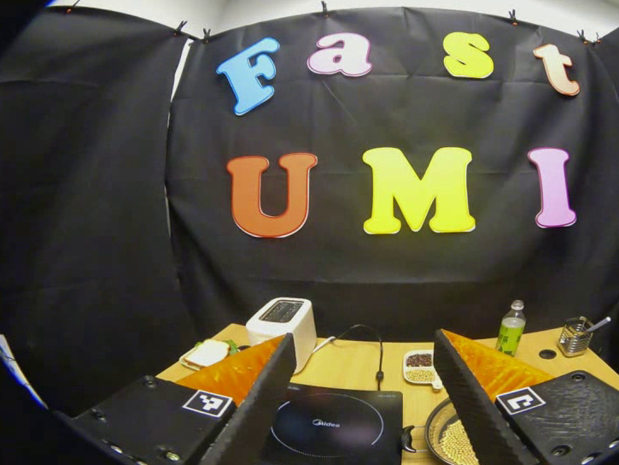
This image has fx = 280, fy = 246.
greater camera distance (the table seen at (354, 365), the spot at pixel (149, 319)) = spot at pixel (149, 319)
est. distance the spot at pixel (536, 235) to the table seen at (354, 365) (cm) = 67.0
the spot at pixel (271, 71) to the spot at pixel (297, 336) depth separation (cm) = 21.0
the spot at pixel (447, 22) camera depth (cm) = 57.6
